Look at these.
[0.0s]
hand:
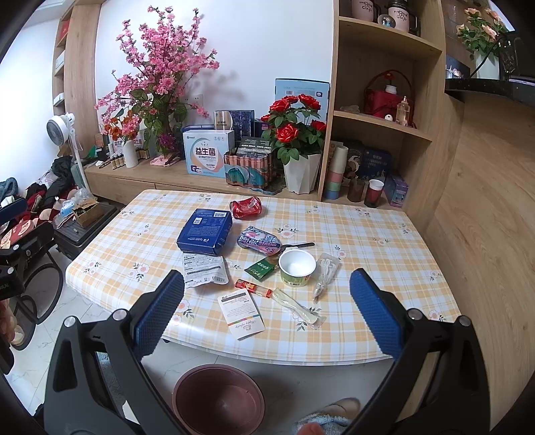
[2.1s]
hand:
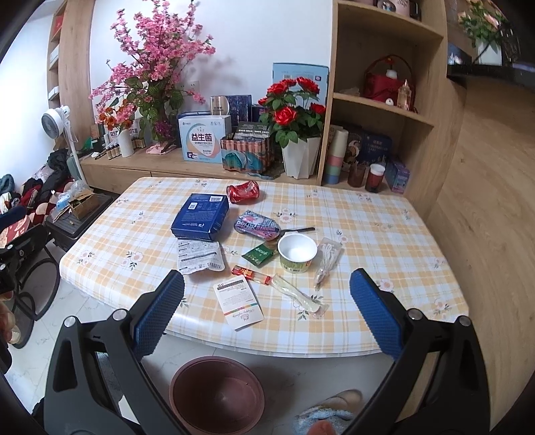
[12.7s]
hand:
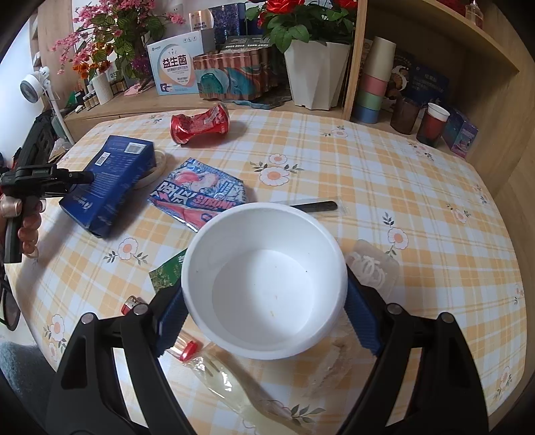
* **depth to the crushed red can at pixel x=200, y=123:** 310 mm
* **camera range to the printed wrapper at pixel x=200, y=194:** 223 mm
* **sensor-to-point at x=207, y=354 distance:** 131 mm
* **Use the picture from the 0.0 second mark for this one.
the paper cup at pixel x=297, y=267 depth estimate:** 498 mm
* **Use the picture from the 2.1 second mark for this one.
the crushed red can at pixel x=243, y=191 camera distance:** 665 mm
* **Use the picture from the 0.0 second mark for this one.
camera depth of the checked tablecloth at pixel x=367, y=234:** 641 mm
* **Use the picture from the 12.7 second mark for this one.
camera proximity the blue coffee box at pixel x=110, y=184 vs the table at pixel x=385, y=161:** the blue coffee box
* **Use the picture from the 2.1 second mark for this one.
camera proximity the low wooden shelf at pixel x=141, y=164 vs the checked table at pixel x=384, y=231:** the checked table
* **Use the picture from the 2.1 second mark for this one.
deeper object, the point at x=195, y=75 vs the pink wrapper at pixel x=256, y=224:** the point at x=195, y=75
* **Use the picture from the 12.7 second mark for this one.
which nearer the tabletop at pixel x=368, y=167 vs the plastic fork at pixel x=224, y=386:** the plastic fork
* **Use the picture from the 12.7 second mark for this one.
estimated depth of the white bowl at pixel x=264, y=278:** 125 mm
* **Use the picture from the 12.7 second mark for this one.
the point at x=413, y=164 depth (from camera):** 305 mm
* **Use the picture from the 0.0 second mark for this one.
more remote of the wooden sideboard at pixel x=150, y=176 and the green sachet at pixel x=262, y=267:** the wooden sideboard
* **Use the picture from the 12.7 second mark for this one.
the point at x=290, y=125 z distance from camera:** 362 mm
